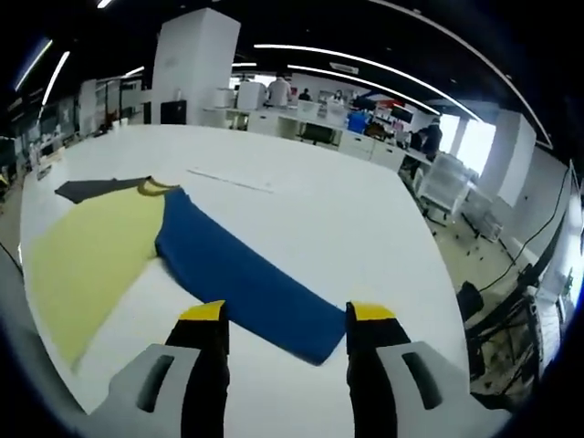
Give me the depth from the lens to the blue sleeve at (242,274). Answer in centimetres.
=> about 25.8 cm
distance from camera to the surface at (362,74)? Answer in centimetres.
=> about 456.9 cm
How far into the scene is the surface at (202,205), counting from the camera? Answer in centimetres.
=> about 37.8 cm
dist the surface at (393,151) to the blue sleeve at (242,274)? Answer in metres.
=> about 2.280 m
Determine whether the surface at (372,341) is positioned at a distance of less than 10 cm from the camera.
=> yes
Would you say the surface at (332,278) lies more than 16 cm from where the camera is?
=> yes
